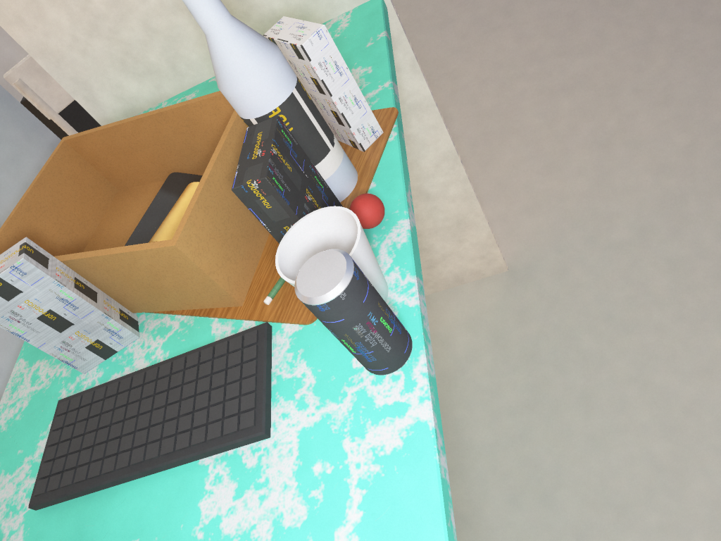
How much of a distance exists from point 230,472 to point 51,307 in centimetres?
29.3

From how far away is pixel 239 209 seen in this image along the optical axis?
2.221 ft

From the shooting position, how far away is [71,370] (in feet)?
2.451

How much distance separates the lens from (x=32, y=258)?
61.2 cm

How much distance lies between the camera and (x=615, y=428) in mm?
1217

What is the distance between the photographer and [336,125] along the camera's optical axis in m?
0.730

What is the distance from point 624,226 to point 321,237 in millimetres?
1169

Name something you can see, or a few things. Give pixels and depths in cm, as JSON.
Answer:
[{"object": "can", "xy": [353, 311], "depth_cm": 45.1}]

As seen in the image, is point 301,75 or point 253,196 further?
point 301,75

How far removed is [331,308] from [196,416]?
234 millimetres

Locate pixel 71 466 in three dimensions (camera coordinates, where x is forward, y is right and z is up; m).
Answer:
(0.618, -0.314, -0.213)

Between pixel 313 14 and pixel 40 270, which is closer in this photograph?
pixel 40 270

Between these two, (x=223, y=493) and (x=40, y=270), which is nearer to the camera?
(x=223, y=493)

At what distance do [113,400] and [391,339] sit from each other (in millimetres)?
356

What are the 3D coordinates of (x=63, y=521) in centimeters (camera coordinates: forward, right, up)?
(60.1, -31.4, -26.5)

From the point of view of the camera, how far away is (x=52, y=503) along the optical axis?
614 mm

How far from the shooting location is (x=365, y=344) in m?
0.482

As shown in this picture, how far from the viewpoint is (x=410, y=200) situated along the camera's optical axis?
67.6cm
